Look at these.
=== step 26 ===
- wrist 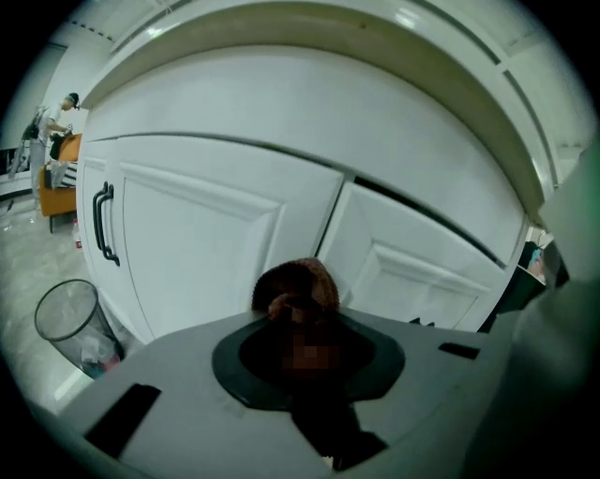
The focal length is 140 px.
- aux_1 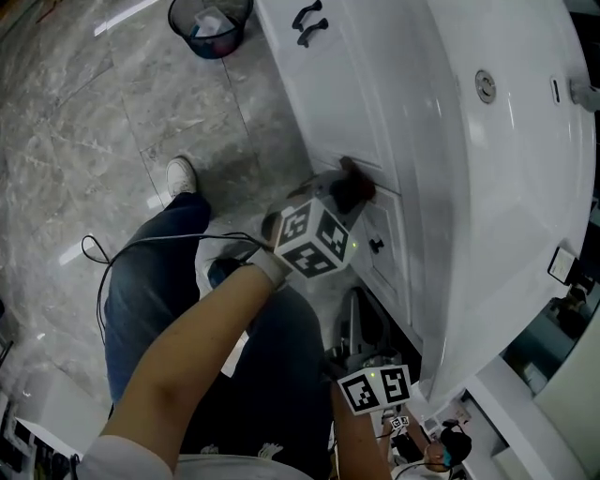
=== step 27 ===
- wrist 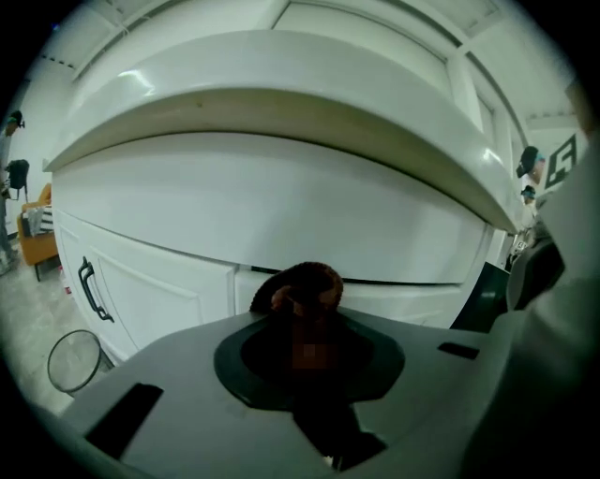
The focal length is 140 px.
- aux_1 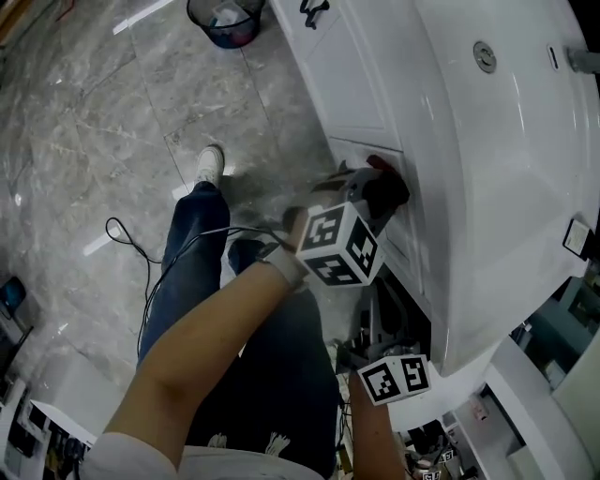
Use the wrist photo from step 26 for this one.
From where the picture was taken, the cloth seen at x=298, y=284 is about 10.1 cm away.
